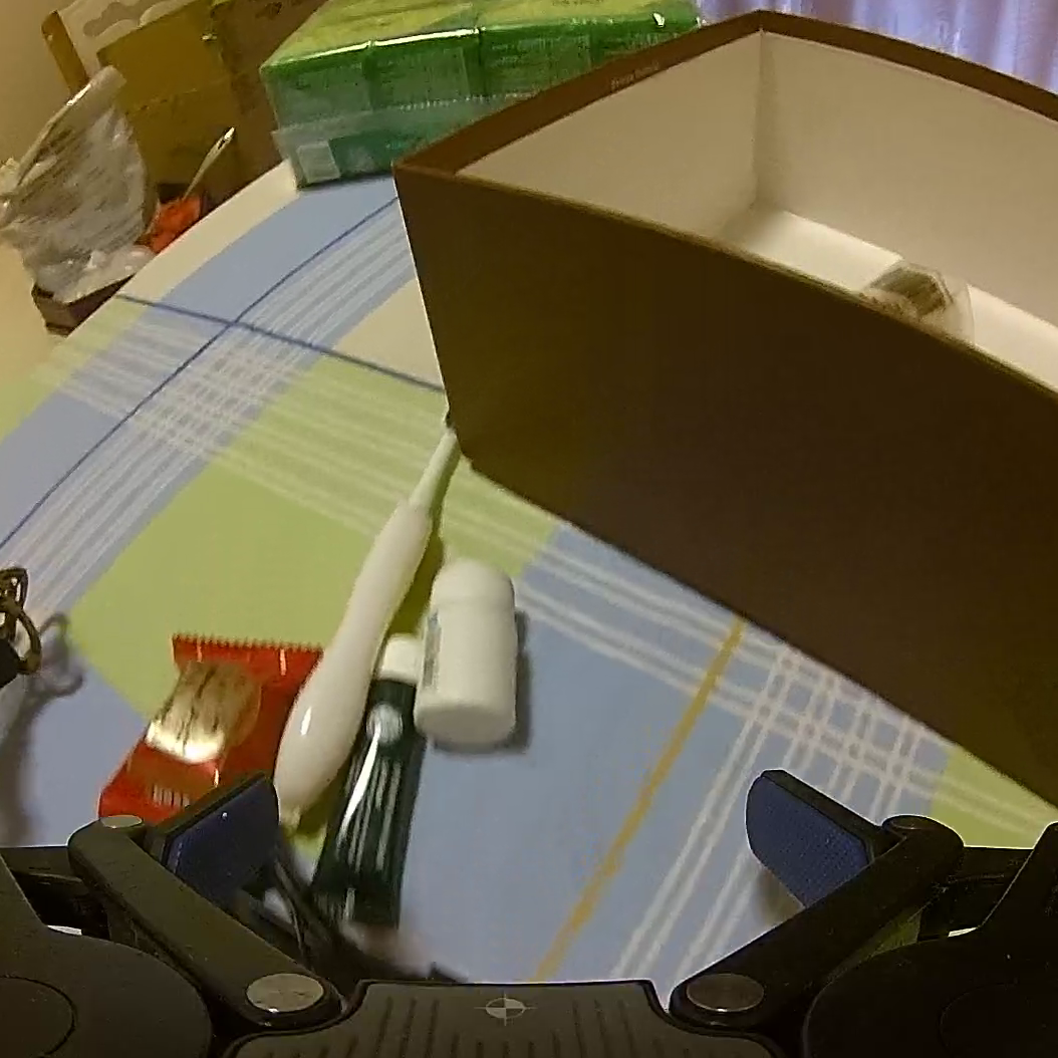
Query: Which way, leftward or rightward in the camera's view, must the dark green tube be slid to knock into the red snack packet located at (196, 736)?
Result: leftward
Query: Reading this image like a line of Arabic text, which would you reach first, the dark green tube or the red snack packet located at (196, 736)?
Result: the dark green tube
